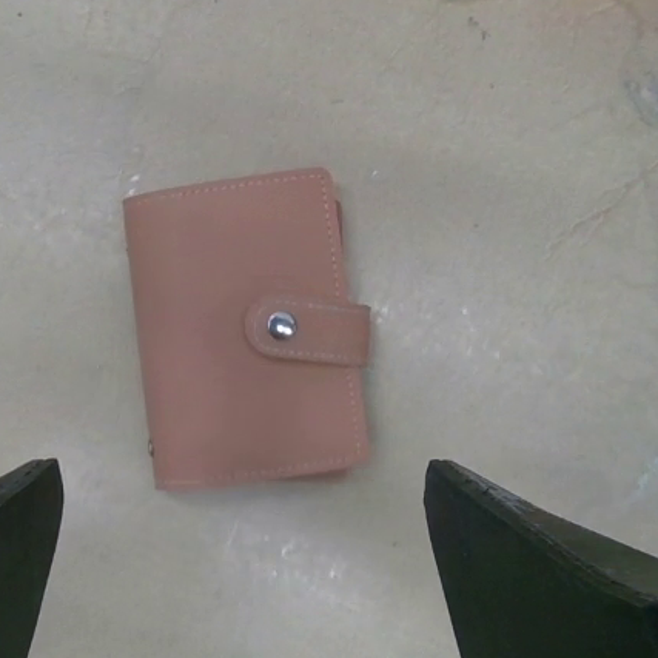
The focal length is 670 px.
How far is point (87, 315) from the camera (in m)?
0.253
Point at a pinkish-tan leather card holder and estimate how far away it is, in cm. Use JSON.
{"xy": [255, 329], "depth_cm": 22.5}
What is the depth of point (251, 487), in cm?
25.5
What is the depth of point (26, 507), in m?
0.124
